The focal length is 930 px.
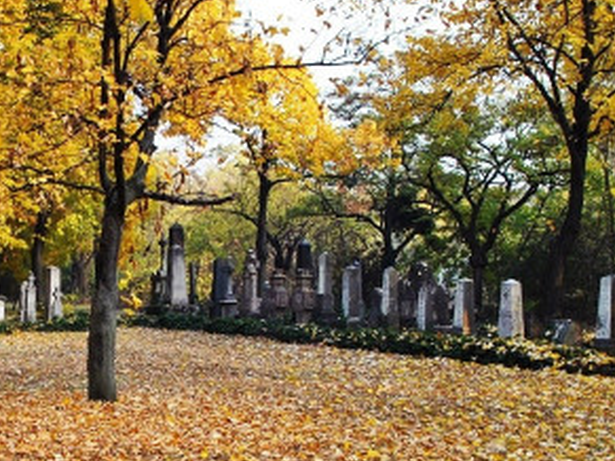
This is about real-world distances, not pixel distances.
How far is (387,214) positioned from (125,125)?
2970 cm

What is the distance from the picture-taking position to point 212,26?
12669mm

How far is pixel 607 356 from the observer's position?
16196mm

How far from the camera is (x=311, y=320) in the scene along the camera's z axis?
2526 centimetres

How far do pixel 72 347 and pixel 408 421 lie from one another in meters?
11.1

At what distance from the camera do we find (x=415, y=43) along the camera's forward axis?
21046 millimetres

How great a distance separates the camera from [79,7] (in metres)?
12.6

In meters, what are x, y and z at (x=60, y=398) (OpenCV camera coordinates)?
(-3.10, 2.10, 11.29)

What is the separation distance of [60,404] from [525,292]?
30.3 meters

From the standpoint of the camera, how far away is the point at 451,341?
18.3 m

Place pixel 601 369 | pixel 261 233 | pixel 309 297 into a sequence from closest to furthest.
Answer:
1. pixel 601 369
2. pixel 309 297
3. pixel 261 233

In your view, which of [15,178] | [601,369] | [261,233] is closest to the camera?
[15,178]

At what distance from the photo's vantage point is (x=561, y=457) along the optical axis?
8851 mm

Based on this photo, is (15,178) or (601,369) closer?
(15,178)

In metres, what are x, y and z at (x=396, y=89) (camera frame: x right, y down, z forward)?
(1.97, -3.31, 24.21)

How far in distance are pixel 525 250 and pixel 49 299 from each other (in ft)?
62.9

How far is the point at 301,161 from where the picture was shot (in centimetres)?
1399

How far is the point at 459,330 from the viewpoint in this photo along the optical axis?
21.7 m

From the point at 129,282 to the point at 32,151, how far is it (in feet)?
105

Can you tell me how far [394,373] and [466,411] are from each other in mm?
4127

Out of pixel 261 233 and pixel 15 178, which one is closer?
pixel 15 178

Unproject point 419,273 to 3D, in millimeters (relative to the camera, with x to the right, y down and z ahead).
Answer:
(2692, 1166, 24736)
